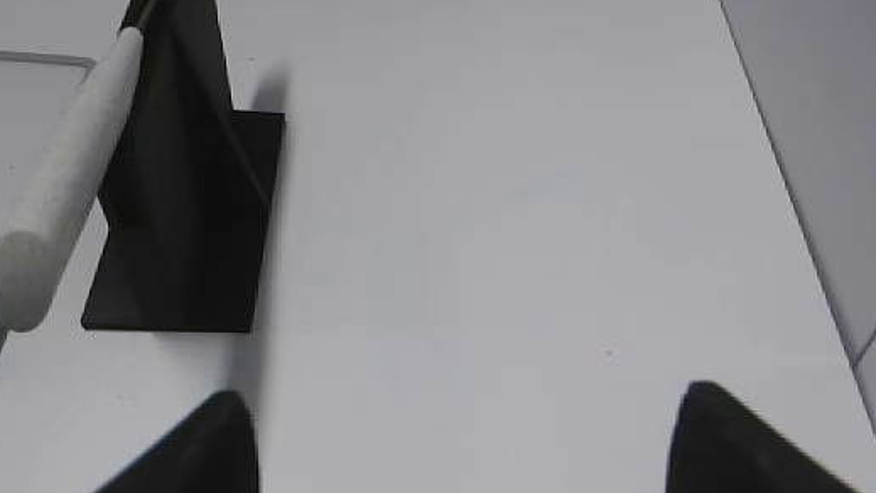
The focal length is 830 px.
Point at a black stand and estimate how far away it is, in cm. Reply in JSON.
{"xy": [188, 189], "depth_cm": 38.9}
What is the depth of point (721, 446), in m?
0.10
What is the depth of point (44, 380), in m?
0.38
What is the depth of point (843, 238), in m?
0.44
